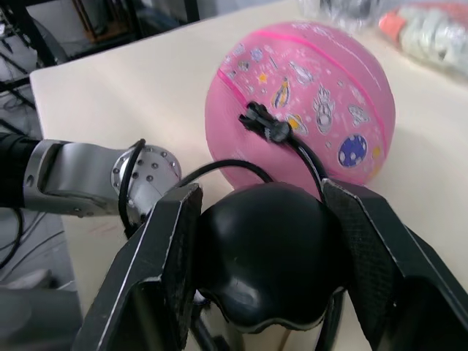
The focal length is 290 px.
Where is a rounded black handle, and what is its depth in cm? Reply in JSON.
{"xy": [263, 248], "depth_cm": 7.2}
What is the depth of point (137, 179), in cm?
22.6
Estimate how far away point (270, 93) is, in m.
0.202
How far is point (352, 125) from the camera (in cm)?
20.6
